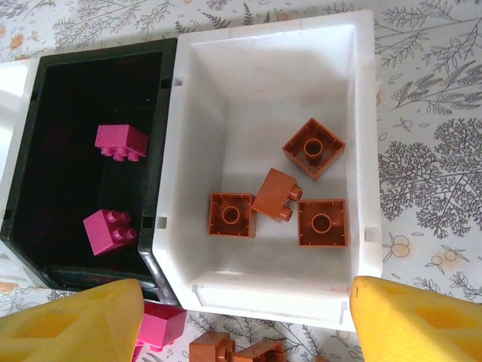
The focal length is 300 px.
If the gripper's fingertips can go 20 centimeters, is the brown lego at (313,148) too far away to reach in a straight line? Format: JSON -> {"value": false}
moving the pink brick at (109,231) right: does that increase its distance from the gripper? Format: JSON -> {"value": false}
What should the robot do to move the white container at (250,83) to where the pink brick at (109,231) is? Give the distances along the camera's left/right, up/down and forward/back. In centimetres, please. Count right and up and forward as positive. Format: JSON -> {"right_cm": -11.1, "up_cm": -11.7, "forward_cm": 0.1}
